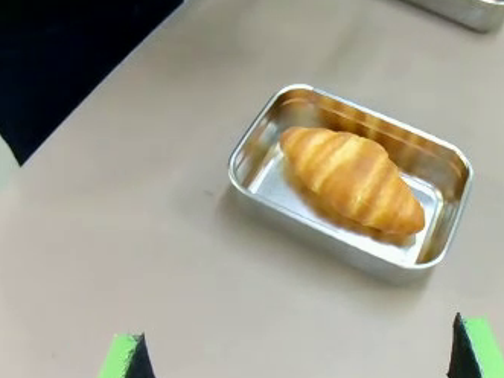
The croissant at pixel (344, 168) measures 0.069 m across.
Along its longest axis, the croissant at pixel (344, 168) measures 0.129 m.
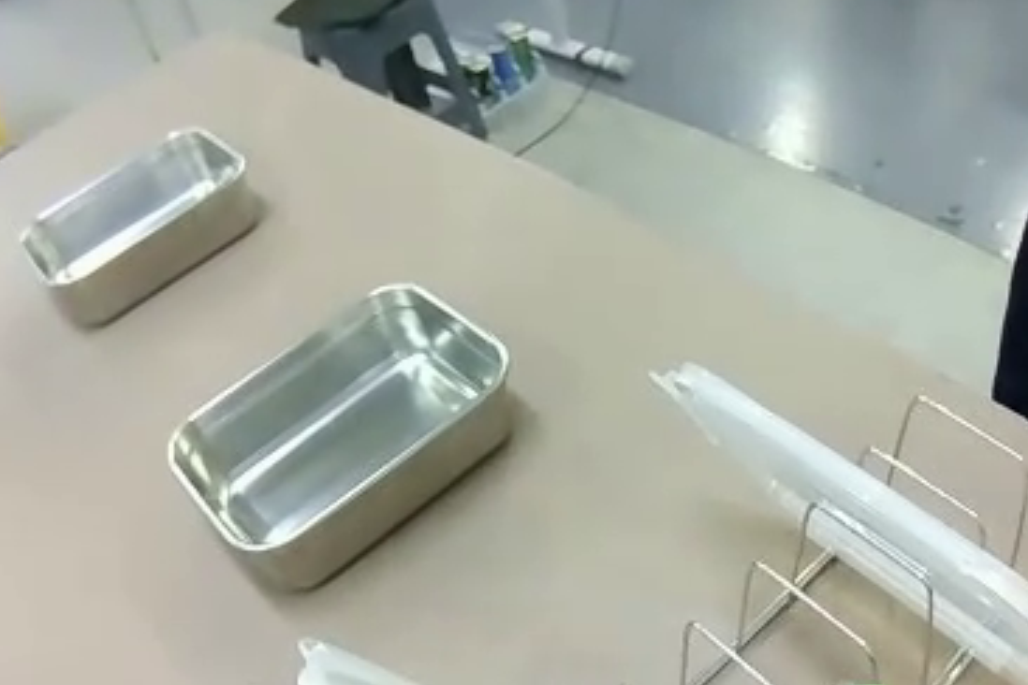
Along its longest axis, the container at pixel (304, 461) measures 0.194 m.
